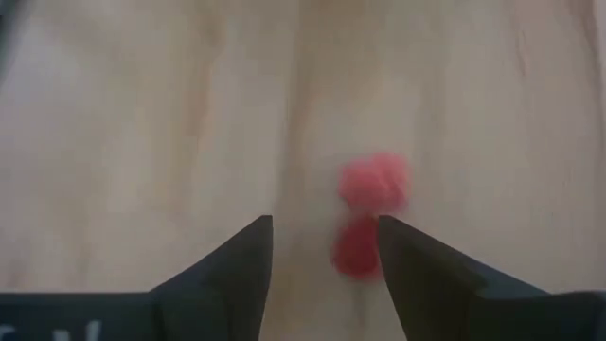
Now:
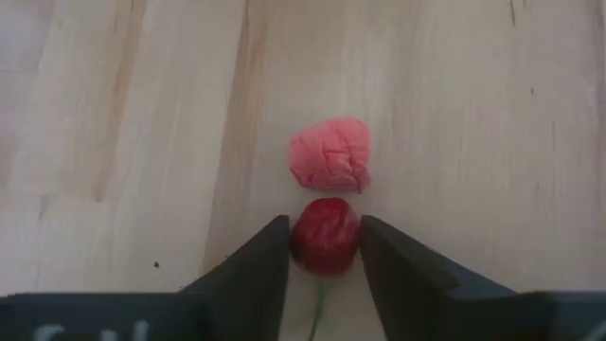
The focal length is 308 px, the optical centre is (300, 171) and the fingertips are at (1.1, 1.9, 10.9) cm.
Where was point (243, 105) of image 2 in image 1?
[296, 142]
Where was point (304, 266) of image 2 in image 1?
[344, 269]
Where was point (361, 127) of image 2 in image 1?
[398, 161]
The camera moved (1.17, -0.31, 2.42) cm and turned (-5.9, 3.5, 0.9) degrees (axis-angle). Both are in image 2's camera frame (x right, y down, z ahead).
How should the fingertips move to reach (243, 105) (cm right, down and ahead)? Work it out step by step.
Same point in image 1: (296, 142)
Lens distortion: small
Corrected for the turn = (296, 142) rotated by (5.9, -3.5, -0.9) degrees = (276, 110)
Disparity in x = 276 - 243 = 33 px
Pixels from centre = 276 - 300 = -24 px
Depth = (focal length * move right - pixels from centre * move ahead) / disparity = (308 * 1.17 - (-24) * 2.42) / 33 = (360.36 - (-58.08)) / 33 = 418.44 / 33 = 12.7 cm
Right of the camera = (x - centre x) * depth / focal length = (243 - 300) * 12.7 / 308 = -2.4 cm
Down from the camera = (y - centre y) * depth / focal length = (105 - 171) * 12.7 / 308 = -2.7 cm
Offset = (right, down, depth) - fingertips = (-2.4, -2.7, 12.7) - (1.1, 1.9, 10.9) = (-3.5, -4.6, 1.8) cm
Would the fingertips close on that exact spot? no
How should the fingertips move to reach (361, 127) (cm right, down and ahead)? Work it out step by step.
Same point in image 1: (398, 161)
Lens distortion: small
Corrected for the turn = (398, 161) rotated by (5.9, -3.5, -0.9) degrees = (378, 128)
Disparity in x = 378 - 361 = 17 px
Pixels from centre = 378 - 300 = 78 px
Depth = (focal length * move right - pixels from centre * move ahead) / disparity = (308 * 1.17 - 78 * 2.42) / 17 = (360.36 - 188.76) / 17 = 171.6 / 17 = 10.1 cm
Right of the camera = (x - centre x) * depth / focal length = (361 - 300) * 10.1 / 308 = 2.0 cm
Down from the camera = (y - centre y) * depth / focal length = (127 - 171) * 10.1 / 308 = -1.4 cm
Offset = (right, down, depth) - fingertips = (2.0, -1.4, 10.1) - (1.1, 1.9, 10.9) = (0.9, -3.3, -0.8) cm
Would the fingertips close on that exact spot? no
